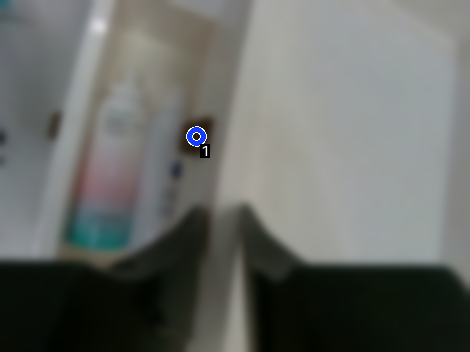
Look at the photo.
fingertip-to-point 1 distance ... 5 centimeters
